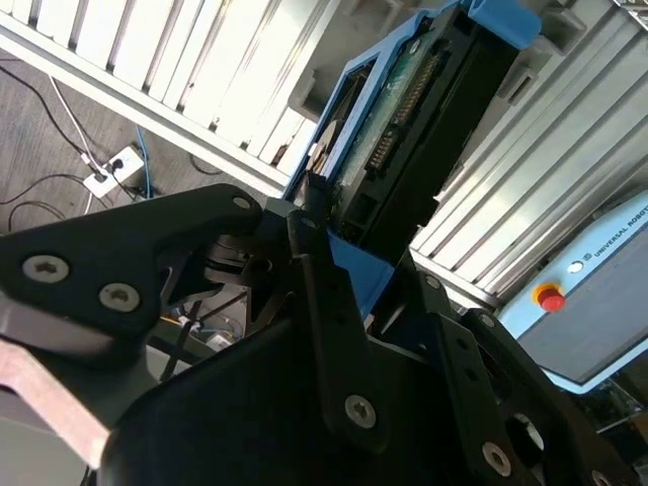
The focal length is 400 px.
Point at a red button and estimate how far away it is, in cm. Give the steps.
Location: (550, 299)
Edge pixels: (538, 300), (564, 300)
Span in pixels = 564 - 538 = 26 px
Real span: about 3.1 cm
Distance from the camera = focal length * real span / span in pixels = 400 * 3.1 / 26 = 47.7 cm
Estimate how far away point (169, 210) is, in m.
0.094
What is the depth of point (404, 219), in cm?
12.7
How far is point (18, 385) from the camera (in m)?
0.063
